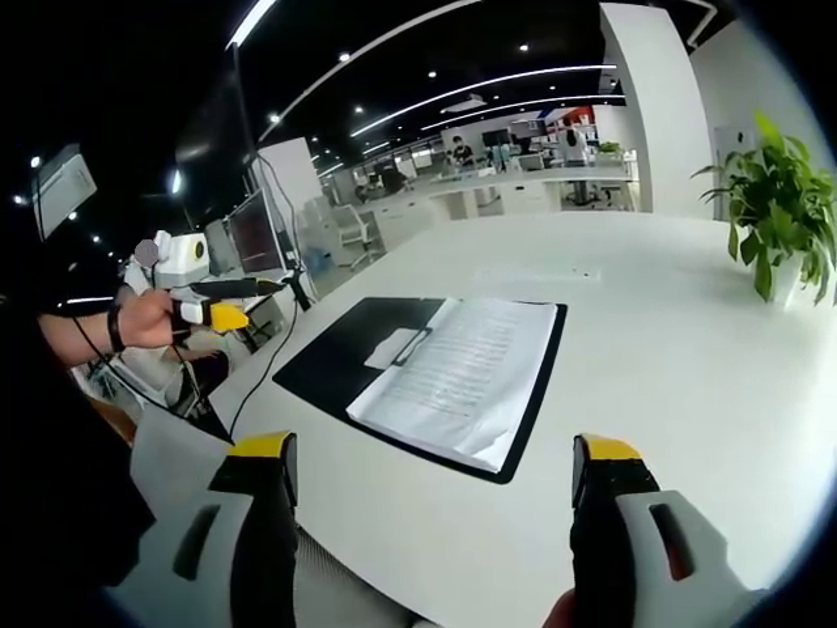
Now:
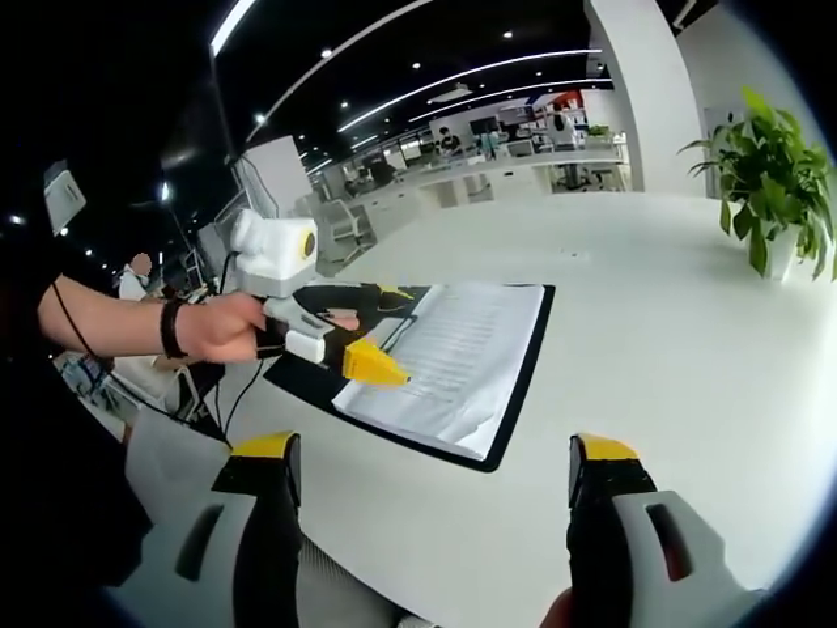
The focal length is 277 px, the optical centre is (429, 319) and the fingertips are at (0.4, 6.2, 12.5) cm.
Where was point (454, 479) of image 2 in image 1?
[468, 489]
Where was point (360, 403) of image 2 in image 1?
[375, 413]
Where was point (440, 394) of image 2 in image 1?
[456, 408]
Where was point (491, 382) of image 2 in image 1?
[506, 398]
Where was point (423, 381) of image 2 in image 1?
[439, 394]
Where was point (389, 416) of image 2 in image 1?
[404, 427]
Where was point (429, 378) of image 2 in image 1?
[445, 392]
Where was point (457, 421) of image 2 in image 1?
[473, 435]
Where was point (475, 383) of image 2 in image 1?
[491, 398]
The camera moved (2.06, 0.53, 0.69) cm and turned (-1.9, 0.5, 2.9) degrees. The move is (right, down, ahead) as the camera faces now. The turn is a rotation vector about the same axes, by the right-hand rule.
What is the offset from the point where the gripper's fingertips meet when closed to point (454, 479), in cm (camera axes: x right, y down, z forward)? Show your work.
Same point in image 1: (468, 489)
Lens distortion: too large to triangulate
Depth ≈ 22.4 cm
Right of the camera ≈ 2.3 cm
Down from the camera ≈ 14.7 cm
Offset = (right, down, depth) - fingertips = (2.3, 14.7, 22.4) - (0.4, 6.2, 12.5) = (1.9, 8.5, 9.9) cm
Would the fingertips close on that exact spot? no
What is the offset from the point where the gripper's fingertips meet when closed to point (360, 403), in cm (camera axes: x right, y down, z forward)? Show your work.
Same point in image 1: (375, 413)
Lens distortion: small
Corrected for the turn = (375, 413) rotated by (1.9, -0.5, -2.9) degrees = (378, 406)
Shift in x = 378 - 360 = 18 px
Pixels from centre = 378 - 429 = -51 px
Depth = (focal length × move right - pixels from centre × move ahead) / shift = (277 × 2.06 - (-51) × 0.69) / 18 = (570.62 - (-35.19)) / 18 = 605.81 / 18 = 33.7 cm
Right of the camera ≈ -8.8 cm
Down from the camera ≈ 10.8 cm
Offset = (right, down, depth) - fingertips = (-8.8, 10.8, 33.7) - (0.4, 6.2, 12.5) = (-9.2, 4.6, 21.2) cm
Would the fingertips close on that exact spot? no
